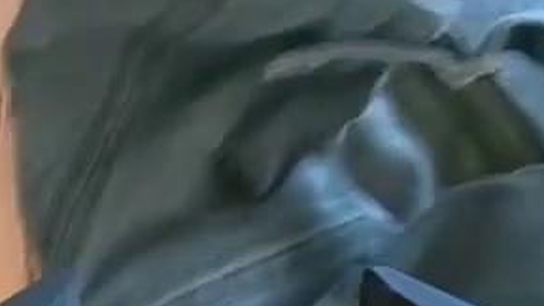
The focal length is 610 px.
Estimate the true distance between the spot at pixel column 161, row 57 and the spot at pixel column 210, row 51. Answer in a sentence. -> It comes to 0.014 metres.
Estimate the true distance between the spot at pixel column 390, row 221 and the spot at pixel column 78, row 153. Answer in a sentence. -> It comes to 0.087 metres.
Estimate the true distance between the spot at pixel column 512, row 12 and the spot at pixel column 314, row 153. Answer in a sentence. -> It comes to 0.099 metres.
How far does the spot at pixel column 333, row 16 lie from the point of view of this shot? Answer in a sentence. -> The spot at pixel column 333, row 16 sits about 0.183 metres away.
